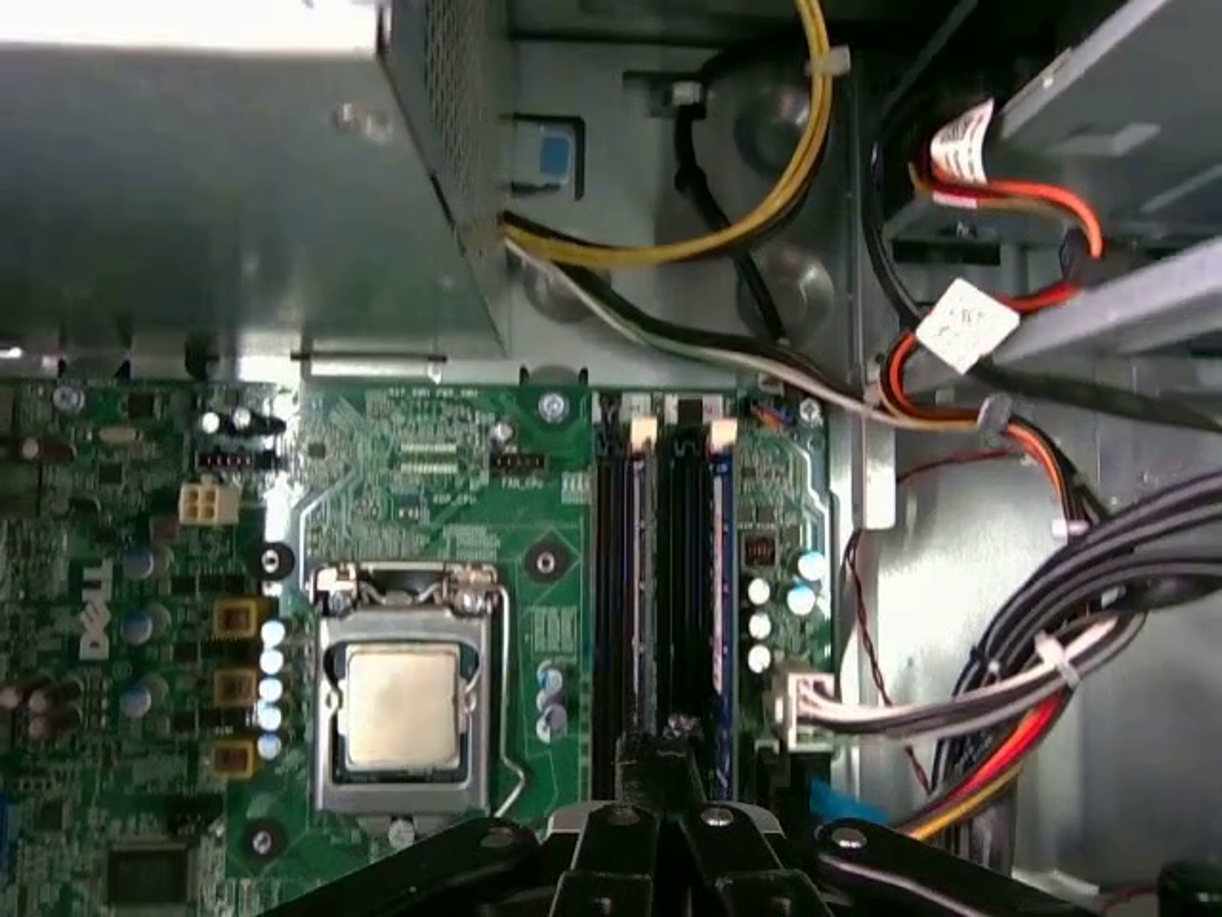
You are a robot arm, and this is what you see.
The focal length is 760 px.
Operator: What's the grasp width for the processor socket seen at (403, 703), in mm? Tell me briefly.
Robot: The width of the processor socket seen at (403, 703) is 32 millimetres.
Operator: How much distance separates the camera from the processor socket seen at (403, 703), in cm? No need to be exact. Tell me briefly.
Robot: The processor socket seen at (403, 703) appears at a camera distance of 20 centimetres.
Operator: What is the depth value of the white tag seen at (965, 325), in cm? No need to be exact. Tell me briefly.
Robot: Along the camera's viewing axis, the white tag seen at (965, 325) is 15 centimetres out.
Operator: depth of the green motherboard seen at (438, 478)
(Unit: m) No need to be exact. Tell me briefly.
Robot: The camera sees the green motherboard seen at (438, 478) at a depth of 0.21 metres.
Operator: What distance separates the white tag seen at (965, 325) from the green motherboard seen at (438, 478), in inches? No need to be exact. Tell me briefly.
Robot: The white tag seen at (965, 325) and the green motherboard seen at (438, 478) are 5 inches apart.
